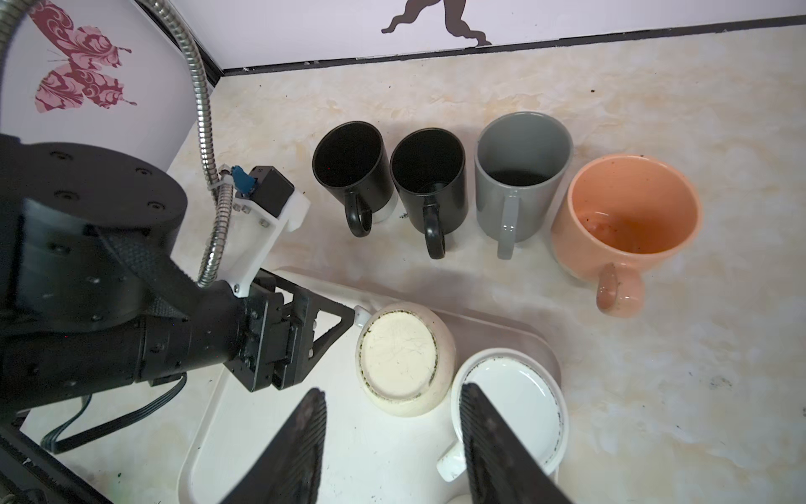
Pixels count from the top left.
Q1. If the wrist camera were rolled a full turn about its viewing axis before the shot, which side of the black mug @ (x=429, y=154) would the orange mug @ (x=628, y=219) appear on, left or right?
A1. right

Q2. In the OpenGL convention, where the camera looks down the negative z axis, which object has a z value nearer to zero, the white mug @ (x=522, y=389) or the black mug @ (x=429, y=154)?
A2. the white mug

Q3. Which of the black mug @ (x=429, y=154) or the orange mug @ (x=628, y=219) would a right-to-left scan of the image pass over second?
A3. the black mug

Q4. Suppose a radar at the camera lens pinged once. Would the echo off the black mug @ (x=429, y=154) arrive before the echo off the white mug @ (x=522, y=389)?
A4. no

